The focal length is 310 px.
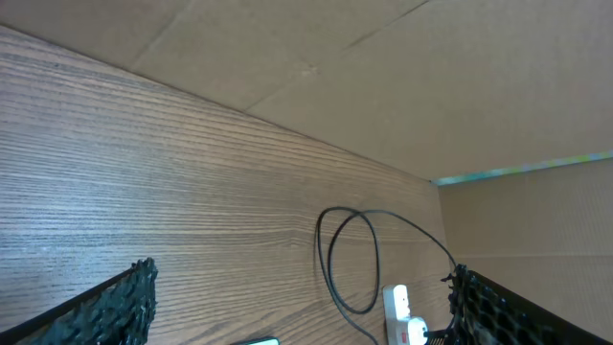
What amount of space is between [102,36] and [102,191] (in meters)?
0.13

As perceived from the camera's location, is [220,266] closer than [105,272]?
No

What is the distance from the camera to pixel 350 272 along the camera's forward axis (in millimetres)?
523

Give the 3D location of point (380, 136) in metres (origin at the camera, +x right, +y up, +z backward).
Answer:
(0.126, 0.063, -0.535)

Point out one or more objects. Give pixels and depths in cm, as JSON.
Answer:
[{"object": "strip", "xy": [402, 321], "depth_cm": 54.9}, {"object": "cardboard wall", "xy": [383, 77], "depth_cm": 35.1}]

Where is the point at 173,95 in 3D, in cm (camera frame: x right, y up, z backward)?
(-14.9, 8.7, -34.6)

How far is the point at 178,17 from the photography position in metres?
0.25

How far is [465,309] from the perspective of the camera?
3.57 inches

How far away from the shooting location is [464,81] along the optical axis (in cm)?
37.3

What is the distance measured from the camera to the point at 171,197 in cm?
32.0

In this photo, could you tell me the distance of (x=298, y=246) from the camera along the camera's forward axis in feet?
1.45

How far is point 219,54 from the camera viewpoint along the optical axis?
0.962 ft

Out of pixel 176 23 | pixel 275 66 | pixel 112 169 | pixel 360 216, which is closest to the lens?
pixel 176 23

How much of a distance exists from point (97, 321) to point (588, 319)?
0.96 metres

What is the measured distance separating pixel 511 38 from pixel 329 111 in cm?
21.6

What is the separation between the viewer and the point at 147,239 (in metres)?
0.29

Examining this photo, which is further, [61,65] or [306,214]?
[306,214]

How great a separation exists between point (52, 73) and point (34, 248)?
0.481 feet
